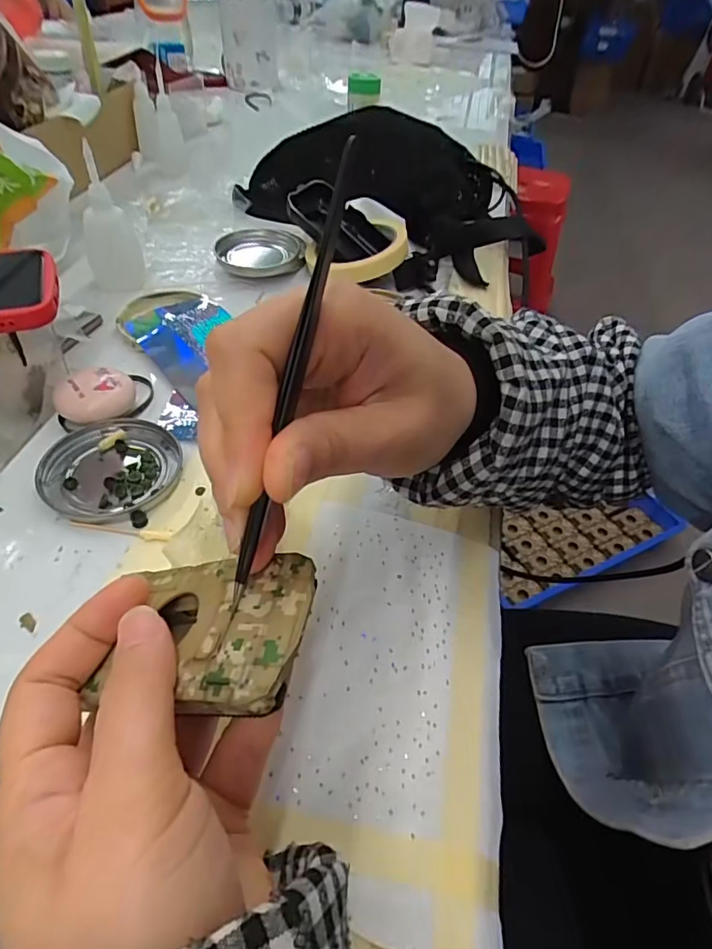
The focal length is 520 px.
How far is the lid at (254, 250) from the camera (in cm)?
50.7
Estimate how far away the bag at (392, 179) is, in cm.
54.9
